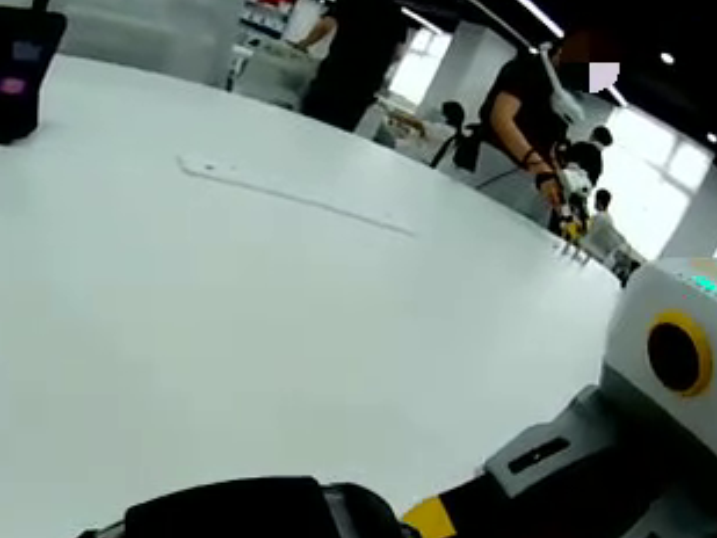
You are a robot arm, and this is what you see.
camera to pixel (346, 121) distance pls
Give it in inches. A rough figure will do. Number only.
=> 107
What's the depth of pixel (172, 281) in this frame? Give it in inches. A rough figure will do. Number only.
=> 11
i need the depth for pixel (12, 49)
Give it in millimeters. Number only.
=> 345
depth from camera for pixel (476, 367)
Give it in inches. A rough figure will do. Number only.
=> 15
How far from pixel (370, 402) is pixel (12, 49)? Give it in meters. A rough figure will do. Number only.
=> 0.44
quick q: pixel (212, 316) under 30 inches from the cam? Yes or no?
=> yes
